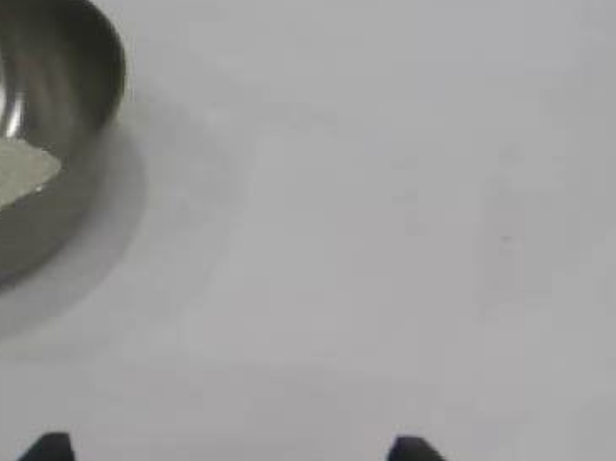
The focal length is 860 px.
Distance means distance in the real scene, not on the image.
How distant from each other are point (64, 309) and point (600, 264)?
0.881 feet

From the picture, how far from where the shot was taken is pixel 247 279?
0.435 metres

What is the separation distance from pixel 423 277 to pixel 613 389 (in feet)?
0.329

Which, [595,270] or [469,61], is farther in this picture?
[469,61]

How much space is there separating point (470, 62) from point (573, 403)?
25.6cm

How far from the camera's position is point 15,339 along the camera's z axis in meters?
0.406

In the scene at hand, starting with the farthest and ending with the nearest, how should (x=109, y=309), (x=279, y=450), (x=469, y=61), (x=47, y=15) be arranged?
(x=469, y=61), (x=47, y=15), (x=109, y=309), (x=279, y=450)

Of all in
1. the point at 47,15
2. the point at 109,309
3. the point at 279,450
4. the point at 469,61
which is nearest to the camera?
the point at 279,450

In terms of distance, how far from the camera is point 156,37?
0.591m

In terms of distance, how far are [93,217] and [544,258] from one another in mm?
239

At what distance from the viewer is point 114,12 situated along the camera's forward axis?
612mm

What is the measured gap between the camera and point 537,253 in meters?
0.452

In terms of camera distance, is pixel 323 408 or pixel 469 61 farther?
pixel 469 61

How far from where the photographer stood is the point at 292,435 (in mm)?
373

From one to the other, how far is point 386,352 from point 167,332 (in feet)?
0.346

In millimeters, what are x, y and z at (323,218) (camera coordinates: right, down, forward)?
(8, -6, 467)

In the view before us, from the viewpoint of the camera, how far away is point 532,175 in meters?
0.494

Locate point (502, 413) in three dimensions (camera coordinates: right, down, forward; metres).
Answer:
(0.085, 0.081, 0.384)

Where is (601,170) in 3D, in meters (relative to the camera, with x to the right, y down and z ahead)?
(0.161, -0.033, 0.496)

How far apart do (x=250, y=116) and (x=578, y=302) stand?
0.220m

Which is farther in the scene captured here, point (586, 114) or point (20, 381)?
point (586, 114)

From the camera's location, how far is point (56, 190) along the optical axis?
0.382 m

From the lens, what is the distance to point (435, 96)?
544 mm
